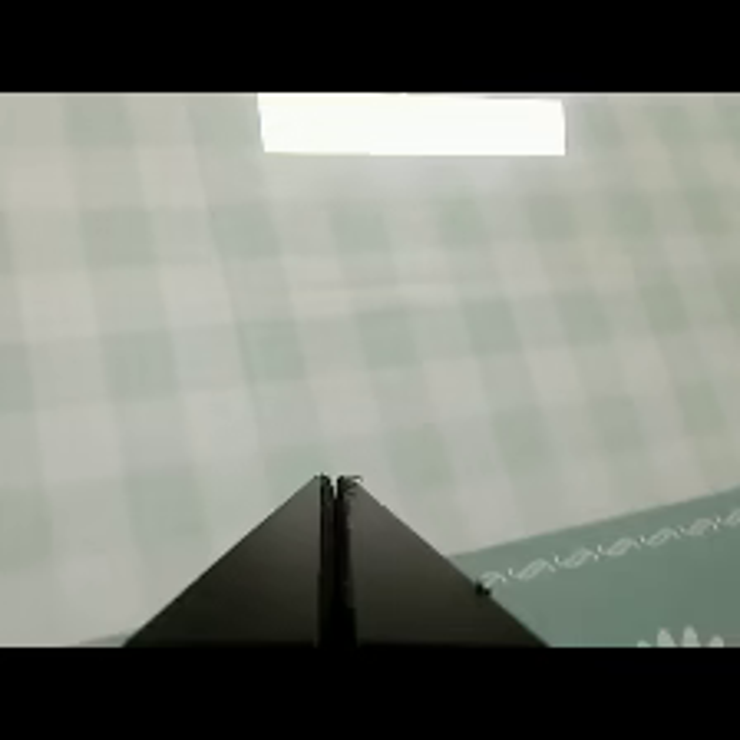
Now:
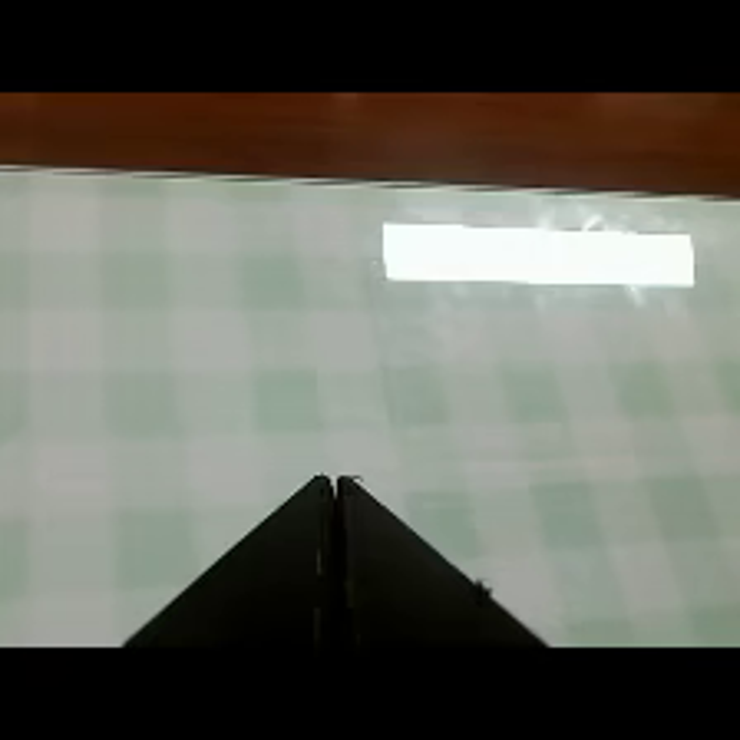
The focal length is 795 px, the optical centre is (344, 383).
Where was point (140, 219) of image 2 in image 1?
out of view
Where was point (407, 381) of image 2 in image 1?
[237, 223]
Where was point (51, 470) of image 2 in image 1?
out of view
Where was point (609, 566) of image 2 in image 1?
[424, 383]
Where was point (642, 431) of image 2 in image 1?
[457, 264]
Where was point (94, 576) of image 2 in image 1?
out of view
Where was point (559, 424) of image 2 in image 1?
[381, 260]
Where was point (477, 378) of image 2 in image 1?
[304, 219]
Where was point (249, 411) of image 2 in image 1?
[81, 253]
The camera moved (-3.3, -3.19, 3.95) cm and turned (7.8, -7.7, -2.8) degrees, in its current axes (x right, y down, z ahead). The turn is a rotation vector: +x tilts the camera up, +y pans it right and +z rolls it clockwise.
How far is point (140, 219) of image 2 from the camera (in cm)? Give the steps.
Match in image 1: out of view, so can't triangulate
Depth by eye ≈ 47.1 cm
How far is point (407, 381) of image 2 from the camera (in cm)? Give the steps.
Match in image 1: (237, 223)
Lens distortion: small
Corrected for the turn = (237, 223) rotated by (-7.8, 7.7, 2.8) degrees = (351, 332)
Parallax in x = 351 − 407 = -56 px
Pixels from centre = 351 − 344 = 7 px
Depth = (focal length × move right − pixels from centre × move ahead) ÷ parallax = (795 × (-3.3) − 7 × 3.95) ÷ (-56) = (-2623.5 − 27.65) ÷ (-56) = -2651.15 ÷ (-56) = 47.3 cm
